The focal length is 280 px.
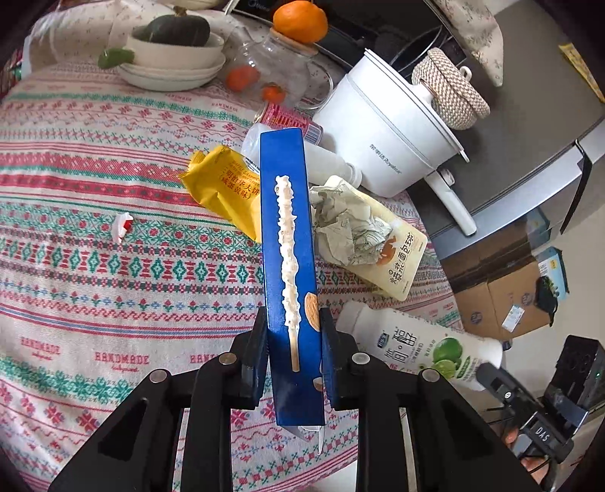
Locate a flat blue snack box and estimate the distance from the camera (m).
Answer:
[289, 242], 0.104 m

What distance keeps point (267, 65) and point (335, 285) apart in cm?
33.0

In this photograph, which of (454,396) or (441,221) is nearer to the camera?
(454,396)

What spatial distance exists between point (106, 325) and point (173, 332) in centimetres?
5.2

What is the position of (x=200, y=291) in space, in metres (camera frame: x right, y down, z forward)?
(-0.074, 0.028, 0.171)

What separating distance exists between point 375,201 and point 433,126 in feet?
0.449

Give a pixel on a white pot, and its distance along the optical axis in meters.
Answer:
[393, 140], 0.274 meters

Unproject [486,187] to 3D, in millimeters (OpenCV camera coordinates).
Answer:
(473, -171, 421)

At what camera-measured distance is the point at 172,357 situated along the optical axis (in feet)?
0.451

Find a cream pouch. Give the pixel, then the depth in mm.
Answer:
[400, 257], 267 mm

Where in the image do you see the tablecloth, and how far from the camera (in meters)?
(95, 265), 0.126 meters

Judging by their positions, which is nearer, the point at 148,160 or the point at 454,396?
the point at 454,396

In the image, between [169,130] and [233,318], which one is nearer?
[233,318]

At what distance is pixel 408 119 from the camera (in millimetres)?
242

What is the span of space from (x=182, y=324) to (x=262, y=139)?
136 millimetres

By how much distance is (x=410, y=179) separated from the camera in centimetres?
33.8

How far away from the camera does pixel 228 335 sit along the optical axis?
0.169 meters

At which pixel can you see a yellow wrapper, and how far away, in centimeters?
[223,189], 18.5 centimeters

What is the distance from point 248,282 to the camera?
0.198m

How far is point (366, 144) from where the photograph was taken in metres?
0.295

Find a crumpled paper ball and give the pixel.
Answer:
(347, 223)

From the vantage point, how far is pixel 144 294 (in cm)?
14.4

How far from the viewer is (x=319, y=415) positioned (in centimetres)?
9.1
